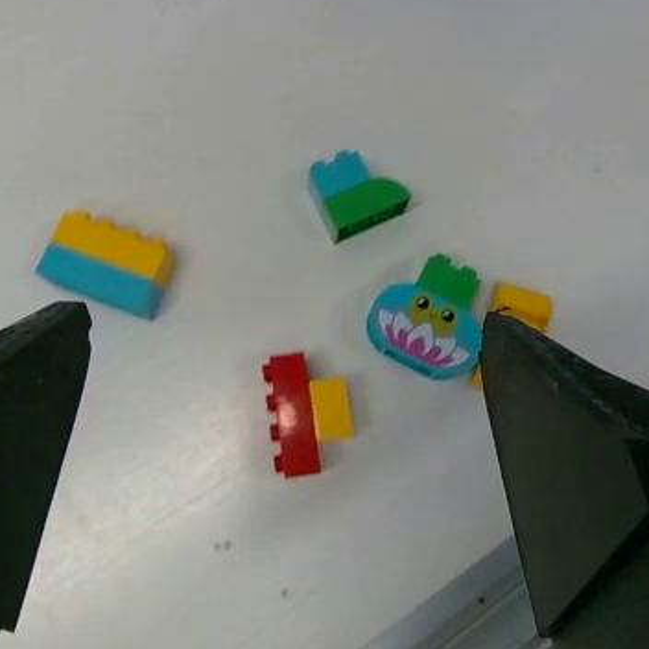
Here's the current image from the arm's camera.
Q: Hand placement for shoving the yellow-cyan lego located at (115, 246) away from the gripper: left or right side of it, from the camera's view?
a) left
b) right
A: b
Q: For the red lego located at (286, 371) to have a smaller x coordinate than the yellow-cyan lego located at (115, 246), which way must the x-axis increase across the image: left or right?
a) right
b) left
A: b
